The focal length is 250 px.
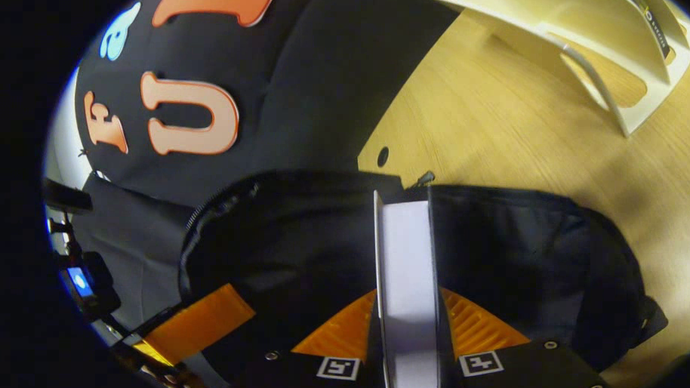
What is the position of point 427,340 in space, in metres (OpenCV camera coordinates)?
(0.039, 0.091, 0.103)

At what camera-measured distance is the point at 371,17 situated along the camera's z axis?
0.373m

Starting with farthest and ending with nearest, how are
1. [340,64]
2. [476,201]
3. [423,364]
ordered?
[340,64] > [476,201] > [423,364]

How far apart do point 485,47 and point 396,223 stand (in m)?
0.393

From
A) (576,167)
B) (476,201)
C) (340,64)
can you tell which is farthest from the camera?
(340,64)

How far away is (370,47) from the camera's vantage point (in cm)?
44.5

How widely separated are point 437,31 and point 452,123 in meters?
0.304

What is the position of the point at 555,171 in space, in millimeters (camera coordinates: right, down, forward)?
(212, -27, 178)

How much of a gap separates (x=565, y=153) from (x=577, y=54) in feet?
0.477

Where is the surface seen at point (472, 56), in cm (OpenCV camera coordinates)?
(21.1, -28.4, 32.1)

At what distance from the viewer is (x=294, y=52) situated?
0.426 m

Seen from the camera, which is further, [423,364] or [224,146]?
[224,146]

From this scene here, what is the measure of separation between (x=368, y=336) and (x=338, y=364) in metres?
0.031

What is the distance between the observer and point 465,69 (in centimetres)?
33.9

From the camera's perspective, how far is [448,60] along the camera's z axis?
393mm

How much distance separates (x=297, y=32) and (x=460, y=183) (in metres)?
0.455

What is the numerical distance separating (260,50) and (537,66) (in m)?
0.497

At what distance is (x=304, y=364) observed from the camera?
6.7 centimetres

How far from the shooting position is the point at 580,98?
141 millimetres

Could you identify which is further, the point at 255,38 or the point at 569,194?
the point at 255,38

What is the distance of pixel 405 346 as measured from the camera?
0.345 feet

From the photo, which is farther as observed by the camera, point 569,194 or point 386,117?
point 386,117

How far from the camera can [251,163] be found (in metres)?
0.706
